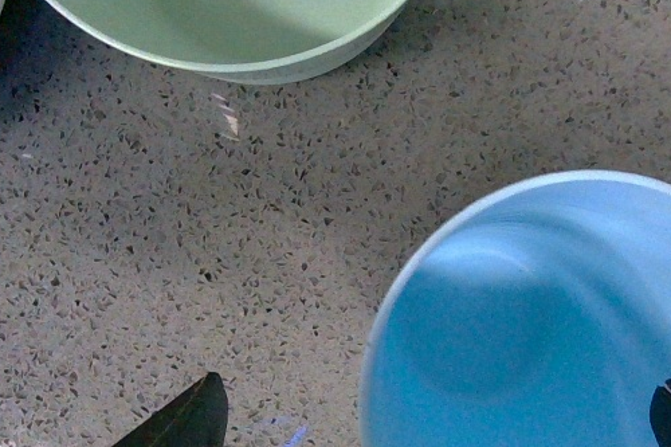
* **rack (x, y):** Rack not visible
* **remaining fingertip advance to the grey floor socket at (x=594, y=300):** Grey floor socket not found
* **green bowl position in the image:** (x=227, y=7)
